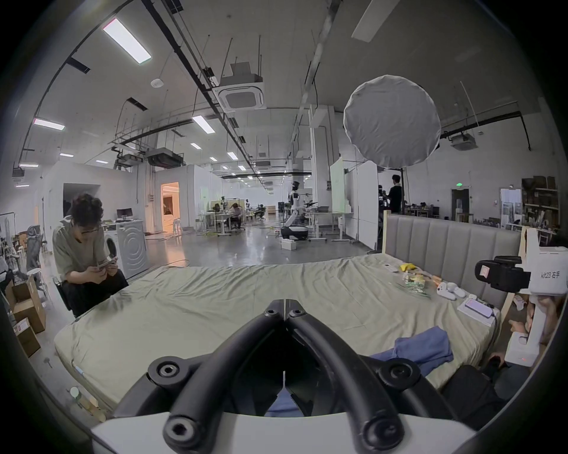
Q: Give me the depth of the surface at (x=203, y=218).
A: 6.593 m
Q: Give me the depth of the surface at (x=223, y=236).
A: 5.319 m
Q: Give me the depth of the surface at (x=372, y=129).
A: 1.126 m
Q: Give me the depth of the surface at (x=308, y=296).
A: 0.782 m
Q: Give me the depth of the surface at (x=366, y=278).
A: 0.909 m
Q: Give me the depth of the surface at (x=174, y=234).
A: 5.783 m
